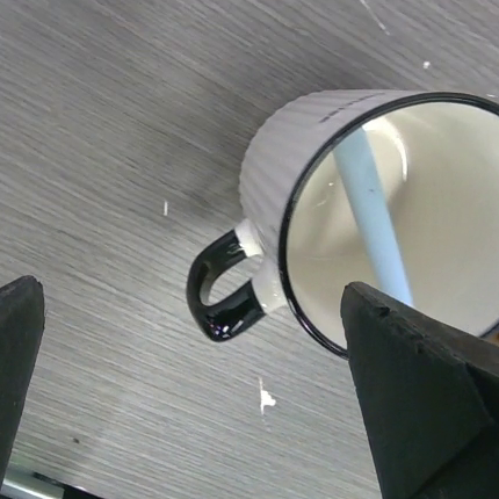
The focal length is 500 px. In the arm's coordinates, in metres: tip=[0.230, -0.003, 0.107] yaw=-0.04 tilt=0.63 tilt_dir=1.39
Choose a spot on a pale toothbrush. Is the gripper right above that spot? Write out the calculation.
Pale toothbrush: at (375, 221)
Going straight down, the gripper lands at: (173, 217)
Offset right in the image ~ 0.072 m
Offset up in the image ~ 0.012 m
Image right, in the arm's axes = (cos(yaw), sin(yaw)) = (cos(-0.04), sin(-0.04)) = (0.999, -0.040)
Image up, in the arm's axes = (-sin(yaw), cos(yaw)) = (0.040, 0.999)
Move = offset right * image right + offset up * image up = 0.072 * (0.999, -0.040) + 0.012 * (0.040, 0.999) = (0.072, 0.009) m
Goal = tip + move = (0.230, -0.003) + (0.072, 0.009) = (0.302, 0.006) m
Length of the move = sqrt(0.072**2 + 0.009**2) = 0.073 m
Lined up (within 0.02 m)? 0.073 >= 0.02, so no
